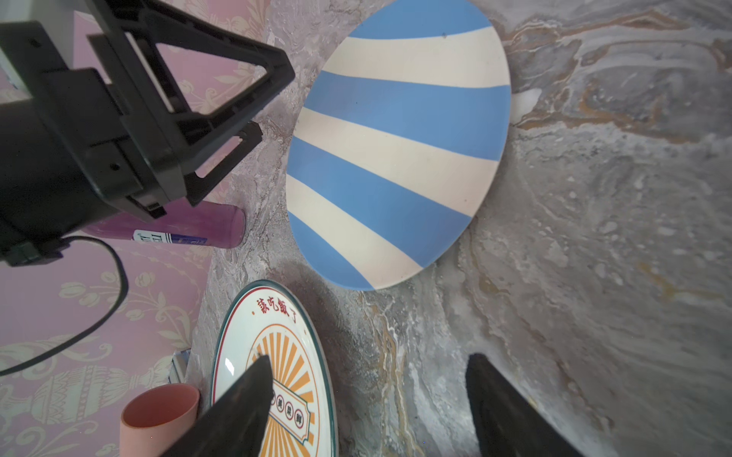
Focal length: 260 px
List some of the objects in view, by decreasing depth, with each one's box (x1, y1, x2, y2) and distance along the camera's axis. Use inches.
1. pink cup: [120, 383, 200, 457], 12.9 in
2. white plate with orange print: [211, 280, 338, 457], 10.0 in
3. blue and white striped plate: [286, 0, 510, 290], 7.2 in

